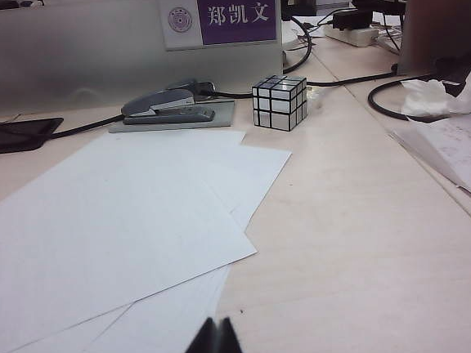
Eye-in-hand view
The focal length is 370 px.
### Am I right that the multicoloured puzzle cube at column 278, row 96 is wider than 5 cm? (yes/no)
Yes

